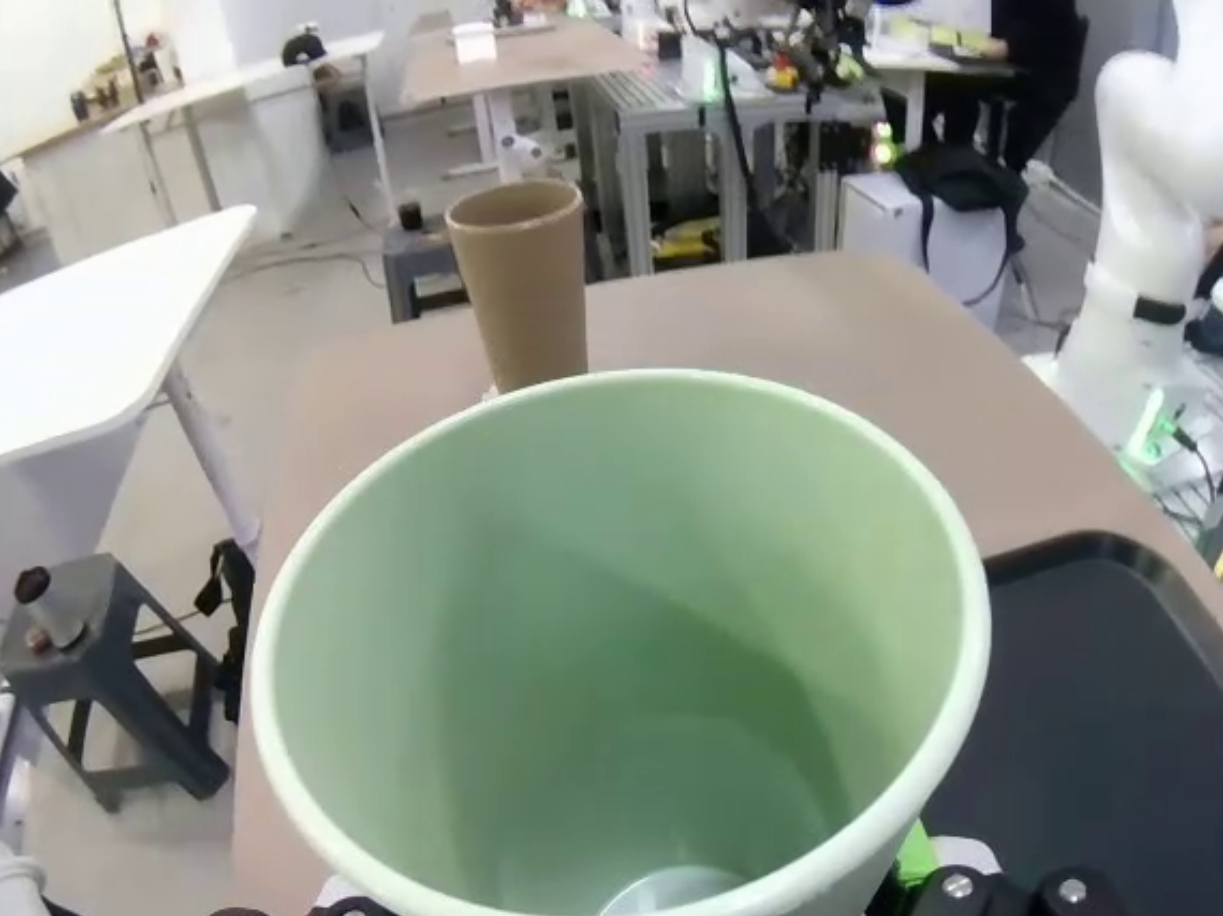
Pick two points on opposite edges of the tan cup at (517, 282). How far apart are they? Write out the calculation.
Real size: about 7.5 cm
Edge pixels: (468, 295), (583, 267)
Size in the image = sqrt((583 - 468)^2 + (295 - 267)^2) = 118 px
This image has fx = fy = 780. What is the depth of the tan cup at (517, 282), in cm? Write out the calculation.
Distance = focal length * real size / size in the image = 780 * 7.5 / 118 = 49.6 cm
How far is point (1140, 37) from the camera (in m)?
2.352
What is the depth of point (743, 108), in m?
1.736
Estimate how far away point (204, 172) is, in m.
2.924
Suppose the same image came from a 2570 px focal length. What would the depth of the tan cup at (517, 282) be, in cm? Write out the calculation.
Distance = focal length * real size / size in the image = 2570 * 7.5 / 118 = 163.3 cm
